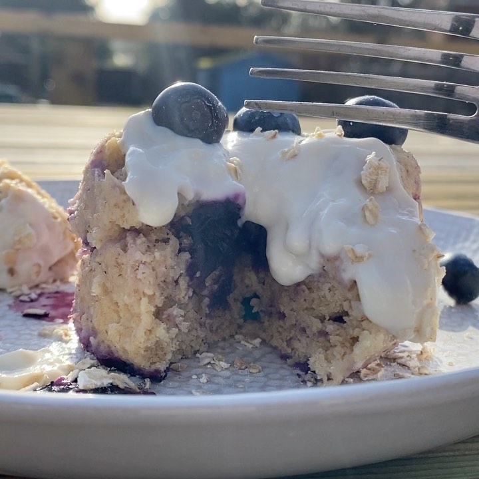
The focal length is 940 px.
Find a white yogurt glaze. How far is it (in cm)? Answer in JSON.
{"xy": [305, 209], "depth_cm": 18.1}
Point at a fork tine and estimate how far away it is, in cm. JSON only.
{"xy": [378, 116], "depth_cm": 19.0}
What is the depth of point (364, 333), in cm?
17.5
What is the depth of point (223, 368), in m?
0.181
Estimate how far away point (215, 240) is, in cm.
18.9
